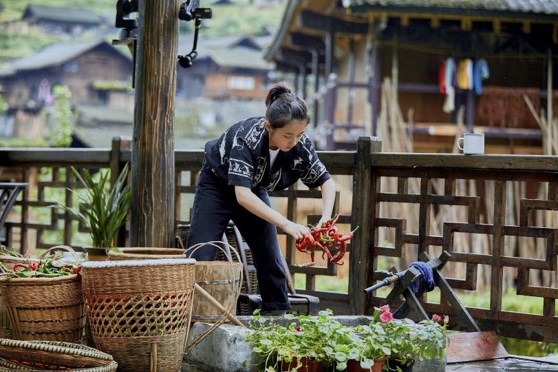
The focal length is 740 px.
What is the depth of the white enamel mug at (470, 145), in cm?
477.3
